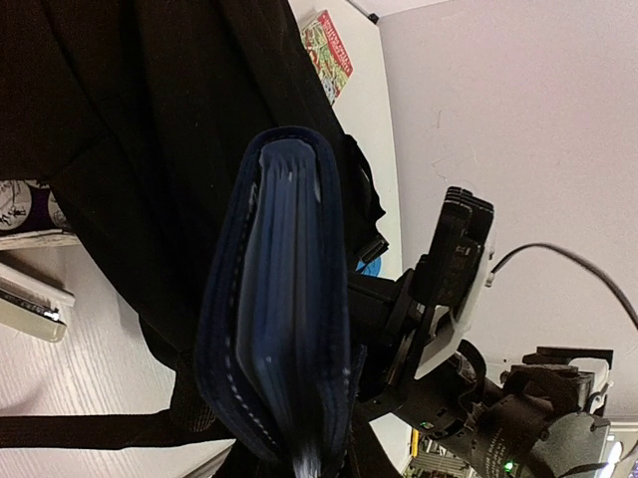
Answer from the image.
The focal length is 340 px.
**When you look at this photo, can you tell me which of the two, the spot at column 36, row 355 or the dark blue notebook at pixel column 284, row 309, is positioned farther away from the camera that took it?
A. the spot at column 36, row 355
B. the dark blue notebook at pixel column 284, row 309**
A

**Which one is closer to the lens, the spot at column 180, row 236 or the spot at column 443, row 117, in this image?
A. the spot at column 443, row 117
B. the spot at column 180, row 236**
B

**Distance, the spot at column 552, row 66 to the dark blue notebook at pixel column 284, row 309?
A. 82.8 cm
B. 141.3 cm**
A

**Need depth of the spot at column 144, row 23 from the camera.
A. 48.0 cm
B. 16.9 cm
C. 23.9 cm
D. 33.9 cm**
B

